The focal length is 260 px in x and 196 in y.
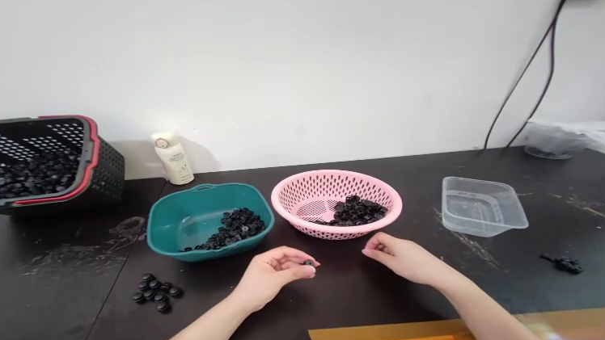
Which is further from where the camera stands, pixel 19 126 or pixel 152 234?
pixel 19 126

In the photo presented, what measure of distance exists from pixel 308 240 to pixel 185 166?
1.336 feet

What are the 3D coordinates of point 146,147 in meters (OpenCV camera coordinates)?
(-0.451, -0.091, 0.696)

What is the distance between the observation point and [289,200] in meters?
0.557

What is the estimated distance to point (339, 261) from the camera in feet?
1.485

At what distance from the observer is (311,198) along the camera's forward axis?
1.967ft

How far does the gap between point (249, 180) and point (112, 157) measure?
385mm

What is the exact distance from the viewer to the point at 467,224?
52.7cm

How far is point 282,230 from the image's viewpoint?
0.564 m

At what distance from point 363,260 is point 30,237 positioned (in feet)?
2.320

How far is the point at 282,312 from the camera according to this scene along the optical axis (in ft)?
1.120

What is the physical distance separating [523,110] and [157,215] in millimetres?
983

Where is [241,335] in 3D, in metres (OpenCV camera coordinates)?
(-0.080, 0.296, 0.305)

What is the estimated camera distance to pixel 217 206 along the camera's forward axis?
1.761 ft

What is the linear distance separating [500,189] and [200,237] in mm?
618

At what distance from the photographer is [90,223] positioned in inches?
19.89

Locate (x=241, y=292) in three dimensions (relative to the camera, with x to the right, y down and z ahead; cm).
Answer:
(-7.7, 20.9, 30.0)

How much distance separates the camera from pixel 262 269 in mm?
322

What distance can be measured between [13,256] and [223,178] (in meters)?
0.521
